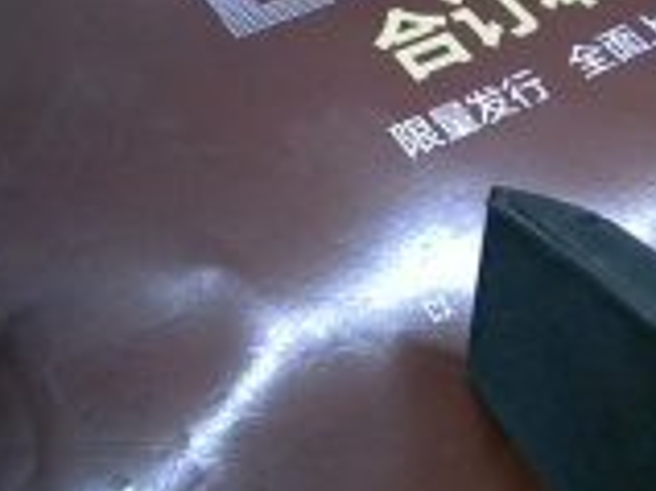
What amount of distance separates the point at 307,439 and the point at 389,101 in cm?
4.7

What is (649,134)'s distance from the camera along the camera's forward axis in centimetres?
11.9

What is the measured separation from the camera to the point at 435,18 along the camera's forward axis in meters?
0.13

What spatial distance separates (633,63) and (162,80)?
62 millimetres

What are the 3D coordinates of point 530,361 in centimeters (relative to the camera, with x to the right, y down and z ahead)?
(1.8, 1.0, 8.8)

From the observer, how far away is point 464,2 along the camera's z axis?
133 mm

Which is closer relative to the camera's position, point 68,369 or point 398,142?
point 68,369

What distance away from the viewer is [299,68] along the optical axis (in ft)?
0.39

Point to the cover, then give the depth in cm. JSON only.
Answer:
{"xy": [278, 84], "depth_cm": 11.6}

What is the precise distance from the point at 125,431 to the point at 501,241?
40 mm

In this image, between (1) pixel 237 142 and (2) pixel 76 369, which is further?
(1) pixel 237 142

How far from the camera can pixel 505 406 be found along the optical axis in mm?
92

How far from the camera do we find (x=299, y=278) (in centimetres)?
9.9

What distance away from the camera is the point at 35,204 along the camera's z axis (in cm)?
9.7

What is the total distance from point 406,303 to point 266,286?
1.5cm

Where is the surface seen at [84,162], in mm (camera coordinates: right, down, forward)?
(-28, -10, 102)

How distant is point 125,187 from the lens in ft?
0.33
